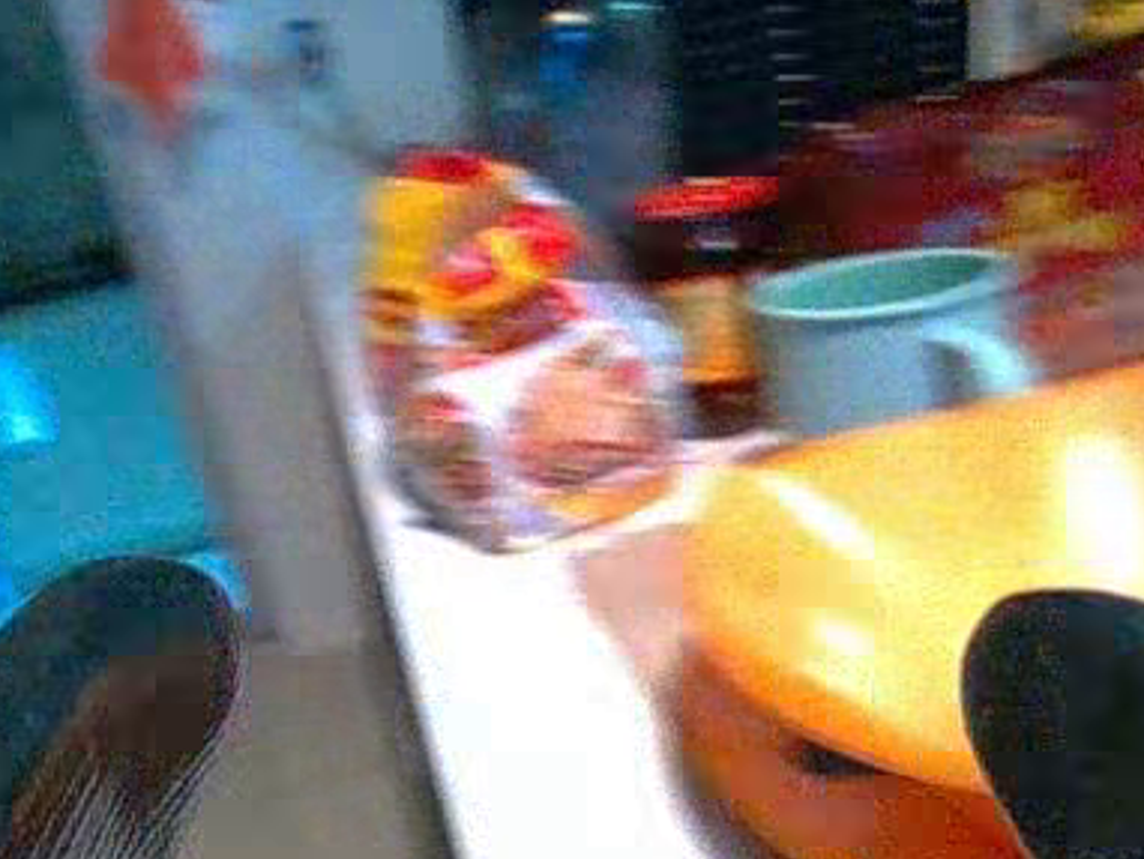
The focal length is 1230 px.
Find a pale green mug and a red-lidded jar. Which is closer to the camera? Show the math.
Pale green mug: at (887, 333), depth ≈ 36.6 cm
Red-lidded jar: at (708, 228), depth ≈ 50.4 cm
Comparison: 36.6 < 50.4
Answer: pale green mug
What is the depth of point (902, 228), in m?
0.464
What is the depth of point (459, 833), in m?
0.295
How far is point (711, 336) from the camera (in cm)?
50.8
